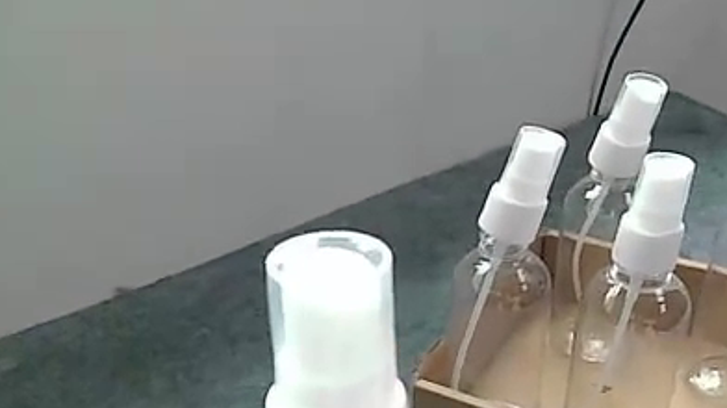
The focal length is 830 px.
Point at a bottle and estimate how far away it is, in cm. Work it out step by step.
Location: (635, 305)
Opposite edges: (586, 289), (690, 314)
Size in pixels = √((690 − 586)² + (314 − 289)²) = 107 px
True size ≈ 4.1 cm
Distance from the camera = focal length × true size ÷ size in pixels = 830 × 4.1 ÷ 107 = 31.8 cm
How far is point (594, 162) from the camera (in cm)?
37.5
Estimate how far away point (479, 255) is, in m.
0.342
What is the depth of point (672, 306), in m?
0.325
